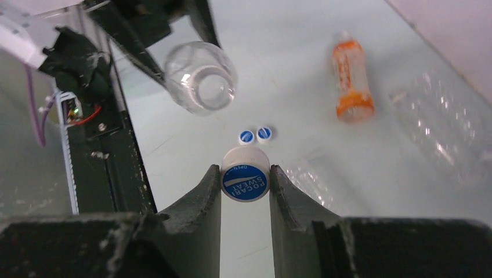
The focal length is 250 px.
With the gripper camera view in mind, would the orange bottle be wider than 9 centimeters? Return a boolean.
false

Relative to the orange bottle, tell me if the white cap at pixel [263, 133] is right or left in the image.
left

